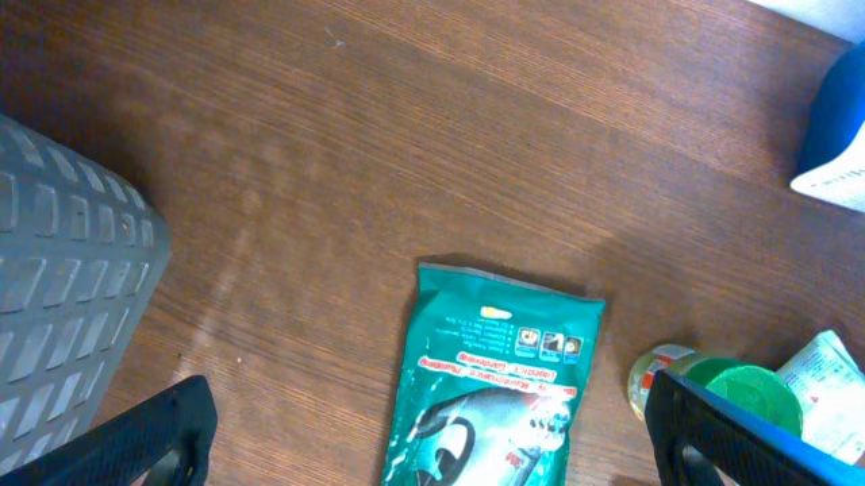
Does nudging the green packet at (x=503, y=332) toward the left edge of the picture mean closing in on the white packet at (x=821, y=373) sideways?
no

If an object sitting exactly at the photo's centre swapped places with the green-lidded jar at (x=737, y=380), which way would that object move, right or left?
right

If you numbered the green packet at (x=503, y=332) and the green-lidded jar at (x=737, y=380) from left to right, which would get number 1: the green packet at (x=503, y=332) or the green-lidded jar at (x=737, y=380)?
the green packet

